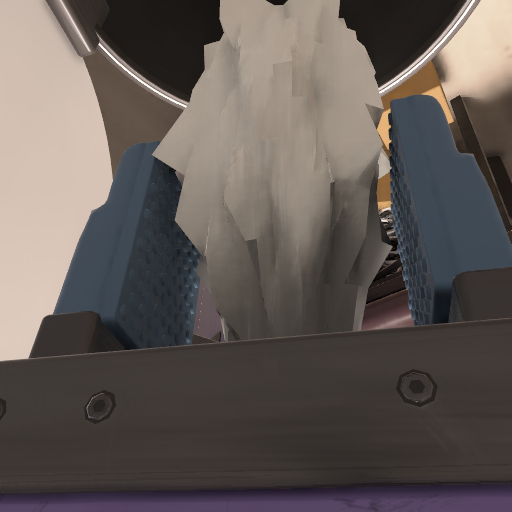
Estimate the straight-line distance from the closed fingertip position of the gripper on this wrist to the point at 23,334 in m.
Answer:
0.163

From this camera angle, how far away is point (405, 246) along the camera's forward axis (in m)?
0.107

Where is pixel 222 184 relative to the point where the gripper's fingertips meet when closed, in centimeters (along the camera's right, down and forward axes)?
(-1.5, 0.5, -2.1)

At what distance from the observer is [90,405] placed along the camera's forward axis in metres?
0.069

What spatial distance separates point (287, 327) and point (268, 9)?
75 millimetres

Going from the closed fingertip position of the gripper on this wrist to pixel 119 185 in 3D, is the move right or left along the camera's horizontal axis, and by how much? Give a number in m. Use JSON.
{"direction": "left", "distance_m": 0.039}

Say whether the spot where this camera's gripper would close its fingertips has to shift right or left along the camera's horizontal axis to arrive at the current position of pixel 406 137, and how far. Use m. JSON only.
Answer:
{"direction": "right", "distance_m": 0.023}

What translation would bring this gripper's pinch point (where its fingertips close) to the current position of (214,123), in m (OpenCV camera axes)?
(-0.017, -0.011, -0.015)

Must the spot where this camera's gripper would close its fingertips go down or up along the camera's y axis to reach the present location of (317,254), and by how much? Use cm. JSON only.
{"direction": "down", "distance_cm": 2.0}

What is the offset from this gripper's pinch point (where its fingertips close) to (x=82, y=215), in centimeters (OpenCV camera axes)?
(-10.7, -0.3, 15.0)

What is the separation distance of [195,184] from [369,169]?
0.127 ft

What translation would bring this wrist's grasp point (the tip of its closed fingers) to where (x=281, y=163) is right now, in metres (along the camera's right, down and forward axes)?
(-0.002, 0.001, -0.026)

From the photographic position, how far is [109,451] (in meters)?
0.065

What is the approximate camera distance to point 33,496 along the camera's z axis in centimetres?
6.6

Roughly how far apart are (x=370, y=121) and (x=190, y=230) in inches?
1.81

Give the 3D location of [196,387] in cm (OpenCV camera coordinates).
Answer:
(-0.8, 1.8, 6.8)

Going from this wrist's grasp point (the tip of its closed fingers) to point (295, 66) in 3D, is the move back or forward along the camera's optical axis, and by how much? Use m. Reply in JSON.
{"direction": "back", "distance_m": 0.026}

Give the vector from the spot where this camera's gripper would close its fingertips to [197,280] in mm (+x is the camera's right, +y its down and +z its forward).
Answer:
(-24, 27, 5)

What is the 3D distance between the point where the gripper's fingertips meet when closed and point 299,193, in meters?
0.027

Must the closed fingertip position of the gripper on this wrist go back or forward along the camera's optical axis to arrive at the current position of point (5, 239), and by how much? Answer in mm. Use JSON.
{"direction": "forward", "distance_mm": 93}
